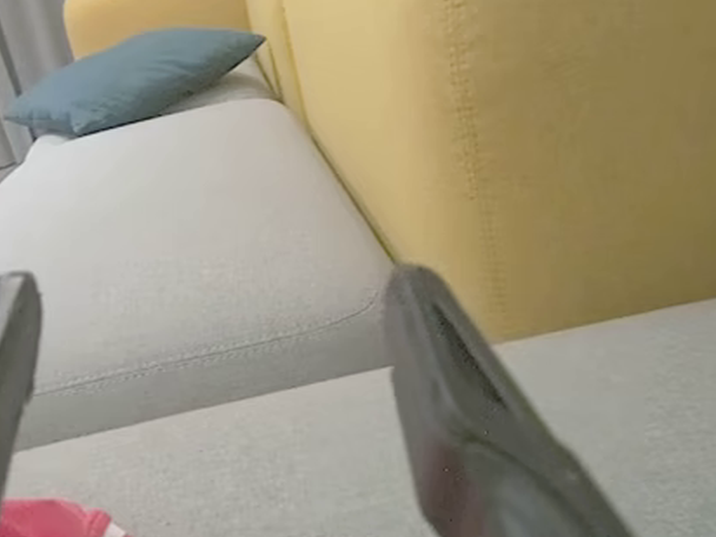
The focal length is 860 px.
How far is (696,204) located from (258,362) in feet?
1.025

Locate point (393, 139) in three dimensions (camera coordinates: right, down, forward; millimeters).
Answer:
(27, -104, 703)

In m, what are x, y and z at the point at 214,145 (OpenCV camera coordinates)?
(-0.211, -0.181, 1.237)

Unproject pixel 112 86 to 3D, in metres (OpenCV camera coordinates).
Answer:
(-0.495, -0.370, 1.664)

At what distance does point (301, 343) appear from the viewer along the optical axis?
0.650 metres

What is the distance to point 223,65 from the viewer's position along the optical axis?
1.781m

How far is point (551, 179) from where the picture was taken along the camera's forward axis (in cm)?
57.6

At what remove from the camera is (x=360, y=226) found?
85.2 cm

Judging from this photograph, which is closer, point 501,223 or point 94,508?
point 94,508

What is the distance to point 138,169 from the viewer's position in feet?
3.800

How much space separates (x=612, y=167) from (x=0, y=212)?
828 millimetres

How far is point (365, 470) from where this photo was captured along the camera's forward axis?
0.383m

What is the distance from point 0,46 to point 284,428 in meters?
3.618

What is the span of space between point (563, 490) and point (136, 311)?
2.067 feet

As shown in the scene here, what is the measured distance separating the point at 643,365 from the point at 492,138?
0.618 feet

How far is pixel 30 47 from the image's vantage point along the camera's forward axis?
11.679 ft

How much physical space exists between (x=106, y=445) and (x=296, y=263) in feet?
1.006

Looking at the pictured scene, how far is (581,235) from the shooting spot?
0.590 meters

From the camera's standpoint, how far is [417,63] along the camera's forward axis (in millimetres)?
588
